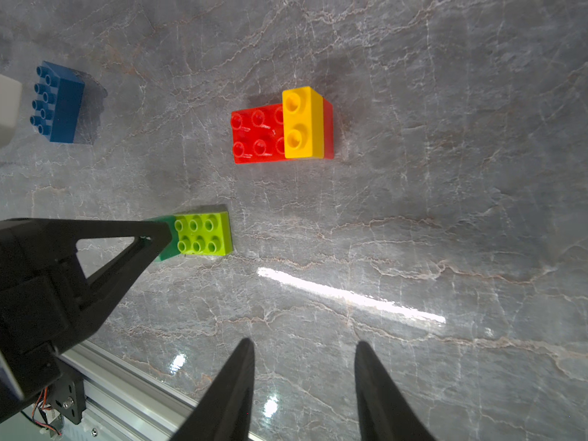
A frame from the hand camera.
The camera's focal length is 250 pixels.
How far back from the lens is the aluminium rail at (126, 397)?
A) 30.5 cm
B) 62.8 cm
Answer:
A
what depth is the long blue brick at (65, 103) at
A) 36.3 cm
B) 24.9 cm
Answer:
B
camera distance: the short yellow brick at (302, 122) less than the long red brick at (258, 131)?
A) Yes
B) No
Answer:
A
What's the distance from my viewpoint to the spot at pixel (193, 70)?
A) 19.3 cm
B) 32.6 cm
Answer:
A
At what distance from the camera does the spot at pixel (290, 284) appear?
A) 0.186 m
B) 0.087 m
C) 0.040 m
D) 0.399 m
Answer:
A
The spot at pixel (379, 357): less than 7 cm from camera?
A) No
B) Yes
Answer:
A
